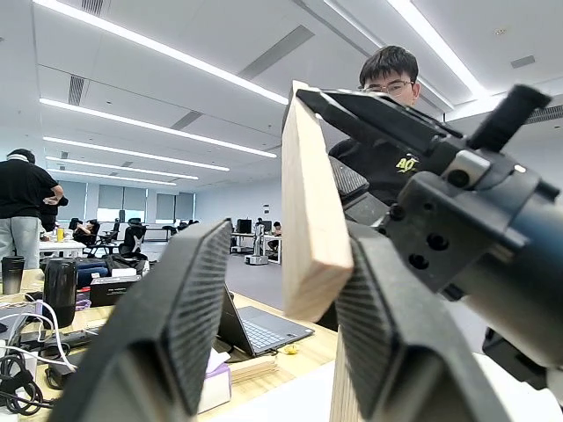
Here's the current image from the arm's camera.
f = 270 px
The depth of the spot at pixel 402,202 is 11.8 centimeters.
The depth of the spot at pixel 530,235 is 10.2 centimeters.
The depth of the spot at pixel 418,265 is 12.1 centimeters.
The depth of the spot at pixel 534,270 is 10.0 centimeters.
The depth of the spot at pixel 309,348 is 77.2 centimeters.
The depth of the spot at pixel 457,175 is 11.7 centimeters.
